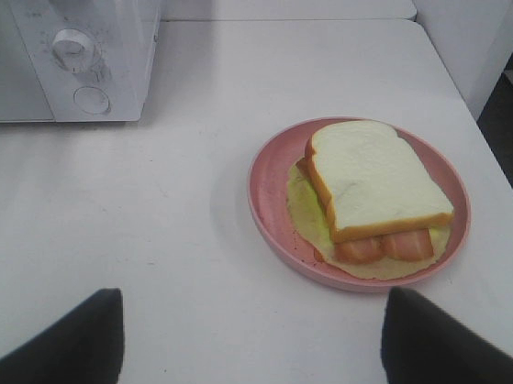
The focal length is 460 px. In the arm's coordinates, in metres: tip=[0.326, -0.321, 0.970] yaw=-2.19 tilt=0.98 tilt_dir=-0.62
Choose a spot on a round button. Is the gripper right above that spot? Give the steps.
Round button: at (91, 100)
Spot straight below the gripper: below the picture
Error right in the picture ≈ -0.164 m
Error up in the picture ≈ 0.325 m
Picture right, in the arm's axes = (cos(yaw), sin(yaw)) = (cos(-2.19), sin(-2.19)) = (-0.580, -0.814)
Picture up, in the arm's axes = (-sin(yaw), cos(yaw)) = (0.814, -0.580)
Move = error right · picture right + error up · picture up = -0.164 · (-0.580, -0.814) + 0.325 · (0.814, -0.580) = (0.360, -0.055) m
New position = tip + move = (0.326, -0.321) + (0.360, -0.055) = (0.686, -0.376) m
Length of the move = √(0.360² + (-0.055)²) = 0.364 m
Lined up (within 0.02 m)? 0.364 ≥ 0.02, so no
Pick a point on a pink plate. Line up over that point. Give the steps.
Pink plate: at (268, 173)
Spot straight below the gripper: below the picture
Error right in the picture ≈ 0.021 m
Error up in the picture ≈ 0.251 m
Picture right, in the arm's axes = (cos(yaw), sin(yaw)) = (cos(-2.19), sin(-2.19)) = (-0.580, -0.814)
Picture up, in the arm's axes = (-sin(yaw), cos(yaw)) = (0.814, -0.580)
Move = error right · picture right + error up · picture up = 0.021 · (-0.580, -0.814) + 0.251 · (0.814, -0.580) = (0.192, -0.163) m
New position = tip + move = (0.326, -0.321) + (0.192, -0.163) = (0.518, -0.484) m
Length of the move = √(0.192² + (-0.163)²) = 0.252 m
Already lined up (within 0.02 m)? 0.252 ≥ 0.02, so no
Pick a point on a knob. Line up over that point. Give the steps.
Knob: at (74, 49)
Spot straight below the gripper: below the picture
Error right in the picture ≈ -0.159 m
Error up in the picture ≈ 0.314 m
Picture right, in the arm's axes = (cos(yaw), sin(yaw)) = (cos(-2.19), sin(-2.19)) = (-0.580, -0.814)
Picture up, in the arm's axes = (-sin(yaw), cos(yaw)) = (0.814, -0.580)
Move = error right · picture right + error up · picture up = -0.159 · (-0.580, -0.814) + 0.314 · (0.814, -0.580) = (0.348, -0.053) m
New position = tip + move = (0.326, -0.321) + (0.348, -0.053) = (0.674, -0.374) m
Length of the move = √(0.348² + (-0.053)²) = 0.352 m
Already lined up (within 0.02 m)? 0.352 ≥ 0.02, so no
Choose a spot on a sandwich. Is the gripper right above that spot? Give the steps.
Sandwich: at (366, 202)
Spot straight below the gripper: below the picture
Error right in the picture ≈ 0.103 m
Error up in the picture ≈ 0.186 m
Picture right, in the arm's axes = (cos(yaw), sin(yaw)) = (cos(-2.19), sin(-2.19)) = (-0.580, -0.814)
Picture up, in the arm's axes = (-sin(yaw), cos(yaw)) = (0.814, -0.580)
Move = error right · picture right + error up · picture up = 0.103 · (-0.580, -0.814) + 0.186 · (0.814, -0.580) = (0.092, -0.192) m
New position = tip + move = (0.326, -0.321) + (0.092, -0.192) = (0.418, -0.513) m
Length of the move = √(0.092² + (-0.192)²) = 0.213 m
Lined up (within 0.02 m)? 0.213 ≥ 0.02, so no
